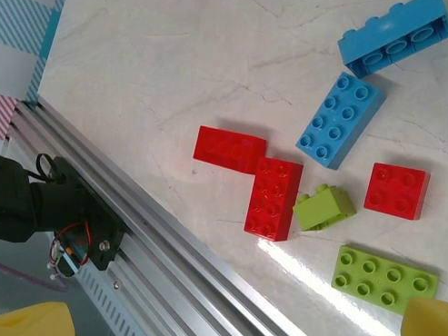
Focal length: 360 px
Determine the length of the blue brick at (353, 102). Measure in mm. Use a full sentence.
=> Along its longest axis, the blue brick at (353, 102) measures 62mm.
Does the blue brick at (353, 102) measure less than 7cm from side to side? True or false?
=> true
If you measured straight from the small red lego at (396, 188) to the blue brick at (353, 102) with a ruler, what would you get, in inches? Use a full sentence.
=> The small red lego at (396, 188) and the blue brick at (353, 102) sit about 2.6in from each other.
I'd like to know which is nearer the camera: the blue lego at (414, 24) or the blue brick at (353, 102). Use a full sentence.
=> Measured from the camera, the closer of the blue lego at (414, 24) and the blue brick at (353, 102) is the blue lego.
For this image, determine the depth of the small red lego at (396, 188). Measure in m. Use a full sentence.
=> Relative to the camera, the small red lego at (396, 188) sits at a depth of 0.227m.
